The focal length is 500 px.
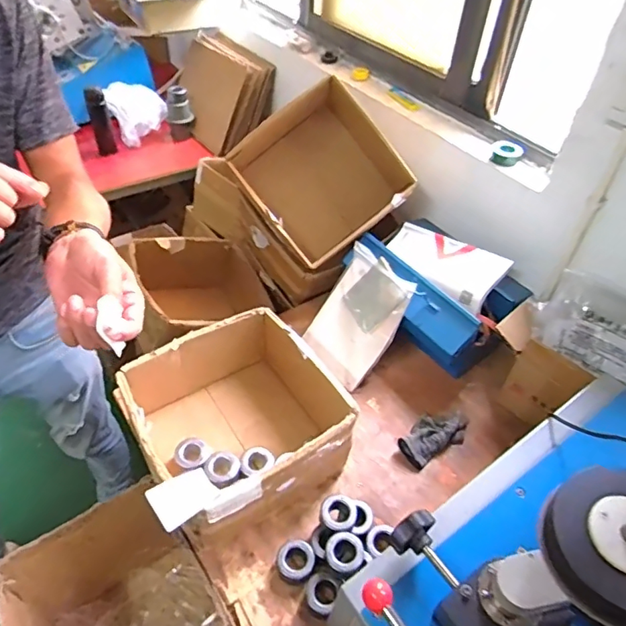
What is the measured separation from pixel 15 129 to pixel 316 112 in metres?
0.717

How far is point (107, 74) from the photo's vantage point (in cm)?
176.5

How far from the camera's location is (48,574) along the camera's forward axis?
35.81 inches

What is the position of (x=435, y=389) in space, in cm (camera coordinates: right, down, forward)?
(27.5, 17.2, 113.1)

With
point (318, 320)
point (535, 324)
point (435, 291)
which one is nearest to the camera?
point (535, 324)

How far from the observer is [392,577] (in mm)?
655

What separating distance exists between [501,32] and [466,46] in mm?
89

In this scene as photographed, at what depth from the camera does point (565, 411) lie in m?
0.797

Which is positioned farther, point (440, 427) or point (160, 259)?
point (160, 259)

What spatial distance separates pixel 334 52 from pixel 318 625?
4.654 ft

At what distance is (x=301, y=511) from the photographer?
2.962 feet

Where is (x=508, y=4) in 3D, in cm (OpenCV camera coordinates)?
(39.5, -62.4, 101.8)

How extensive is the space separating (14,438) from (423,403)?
4.007ft

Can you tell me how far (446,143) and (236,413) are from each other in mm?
754

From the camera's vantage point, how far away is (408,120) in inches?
46.71

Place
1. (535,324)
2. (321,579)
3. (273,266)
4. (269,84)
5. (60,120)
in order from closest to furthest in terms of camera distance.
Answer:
(60,120), (321,579), (535,324), (273,266), (269,84)

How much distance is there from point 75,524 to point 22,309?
39.0cm

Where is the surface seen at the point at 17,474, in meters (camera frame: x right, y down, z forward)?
(-0.888, 0.485, 1.515)

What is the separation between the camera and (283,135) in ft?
4.063

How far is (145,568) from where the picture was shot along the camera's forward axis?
1.089m

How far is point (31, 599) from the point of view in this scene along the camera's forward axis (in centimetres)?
91.8

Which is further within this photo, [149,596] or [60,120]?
[149,596]

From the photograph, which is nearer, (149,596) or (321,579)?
(321,579)
